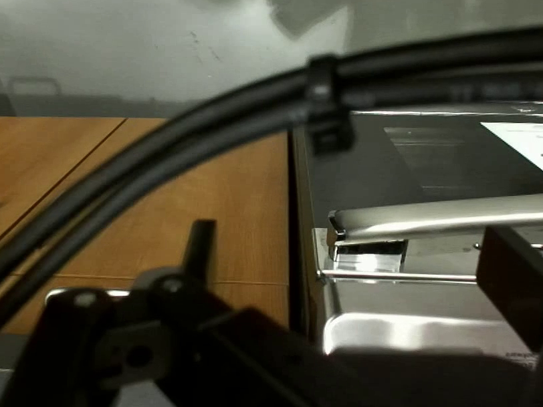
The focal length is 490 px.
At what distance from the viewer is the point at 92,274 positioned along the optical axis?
531 mm

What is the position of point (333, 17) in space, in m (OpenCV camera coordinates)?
(0.137, -0.415, 1.082)

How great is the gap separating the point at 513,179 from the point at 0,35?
1.178 m

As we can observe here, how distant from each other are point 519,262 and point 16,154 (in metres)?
0.928

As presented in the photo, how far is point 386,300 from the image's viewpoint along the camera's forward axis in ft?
0.916

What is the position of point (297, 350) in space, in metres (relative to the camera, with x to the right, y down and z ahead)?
(0.005, 0.027, 0.090)

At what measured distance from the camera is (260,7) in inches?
42.76

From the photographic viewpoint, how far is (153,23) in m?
1.122

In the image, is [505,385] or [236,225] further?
[236,225]

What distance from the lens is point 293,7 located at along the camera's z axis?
1.080 metres

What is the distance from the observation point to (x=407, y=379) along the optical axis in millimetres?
92

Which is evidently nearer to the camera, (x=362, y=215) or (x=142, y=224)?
(x=362, y=215)

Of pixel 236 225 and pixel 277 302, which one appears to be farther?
pixel 236 225

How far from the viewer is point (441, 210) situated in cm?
38.0

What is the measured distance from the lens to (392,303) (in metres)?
0.277

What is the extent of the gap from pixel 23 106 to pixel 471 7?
1094mm

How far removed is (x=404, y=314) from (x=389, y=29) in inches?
37.38

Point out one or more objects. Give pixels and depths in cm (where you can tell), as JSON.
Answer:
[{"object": "appliance", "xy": [356, 177]}, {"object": "steel bar handle", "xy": [436, 216], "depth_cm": 37.4}]
